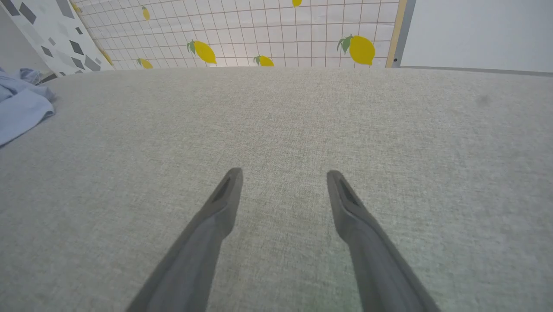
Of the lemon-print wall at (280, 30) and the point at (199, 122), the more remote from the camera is the lemon-print wall at (280, 30).
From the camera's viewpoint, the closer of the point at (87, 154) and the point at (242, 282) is the point at (242, 282).
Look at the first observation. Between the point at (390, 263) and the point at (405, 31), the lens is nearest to the point at (390, 263).
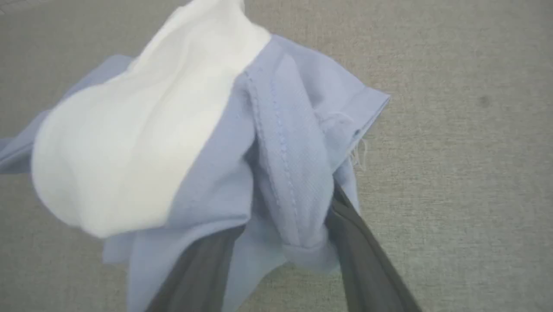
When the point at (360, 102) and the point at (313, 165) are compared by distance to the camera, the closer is the point at (313, 165).
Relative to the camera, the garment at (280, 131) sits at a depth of 0.075 m.
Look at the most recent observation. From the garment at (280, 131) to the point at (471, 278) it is 0.155 m.
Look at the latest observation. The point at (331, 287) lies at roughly 0.134 m from the camera.
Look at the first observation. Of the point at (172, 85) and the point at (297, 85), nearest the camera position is the point at (297, 85).
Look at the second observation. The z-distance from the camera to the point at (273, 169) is 0.074 m.
